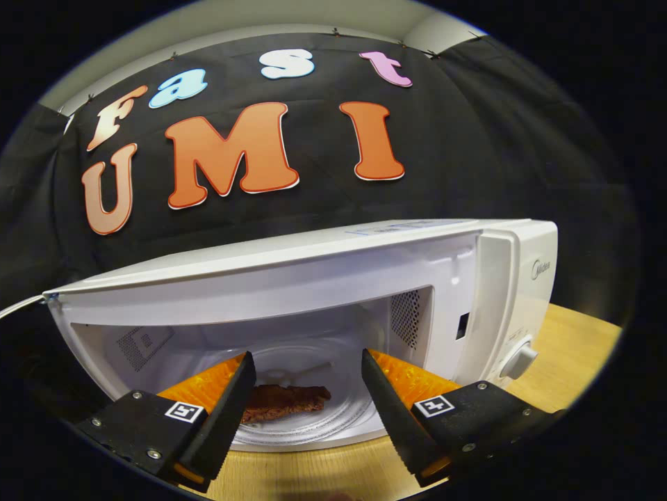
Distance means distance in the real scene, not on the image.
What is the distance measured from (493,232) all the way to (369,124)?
60.9 cm

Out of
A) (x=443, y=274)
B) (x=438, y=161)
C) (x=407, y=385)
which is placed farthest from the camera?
(x=438, y=161)

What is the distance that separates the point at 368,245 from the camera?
0.329 ft

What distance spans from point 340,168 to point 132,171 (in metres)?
0.62

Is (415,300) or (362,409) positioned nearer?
(415,300)

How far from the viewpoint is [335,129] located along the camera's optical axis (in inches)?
21.19

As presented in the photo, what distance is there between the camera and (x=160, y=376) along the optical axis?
0.17m

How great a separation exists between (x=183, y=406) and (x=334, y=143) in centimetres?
63.6

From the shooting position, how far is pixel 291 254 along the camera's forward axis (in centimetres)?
9.8

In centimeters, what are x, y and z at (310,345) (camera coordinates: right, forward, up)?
(-3.3, 31.9, -16.9)

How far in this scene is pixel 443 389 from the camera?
8.2 cm

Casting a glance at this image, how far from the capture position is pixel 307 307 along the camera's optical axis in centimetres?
9.8

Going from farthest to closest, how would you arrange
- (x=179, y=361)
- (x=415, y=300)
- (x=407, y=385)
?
(x=179, y=361)
(x=415, y=300)
(x=407, y=385)

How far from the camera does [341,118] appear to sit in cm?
53.9

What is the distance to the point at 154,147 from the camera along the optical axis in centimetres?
42.7

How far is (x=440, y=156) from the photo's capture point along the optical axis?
2.014 feet

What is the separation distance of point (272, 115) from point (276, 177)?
22.2 centimetres

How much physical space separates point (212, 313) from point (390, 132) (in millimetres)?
694

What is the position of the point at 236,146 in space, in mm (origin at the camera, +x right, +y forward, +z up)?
(-243, 484, 314)

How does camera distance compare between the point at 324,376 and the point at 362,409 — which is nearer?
the point at 362,409

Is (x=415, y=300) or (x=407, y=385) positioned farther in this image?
(x=415, y=300)

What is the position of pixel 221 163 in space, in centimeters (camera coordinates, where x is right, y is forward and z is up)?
(-28.0, 48.2, 26.1)

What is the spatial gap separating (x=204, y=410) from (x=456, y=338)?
15.6 centimetres
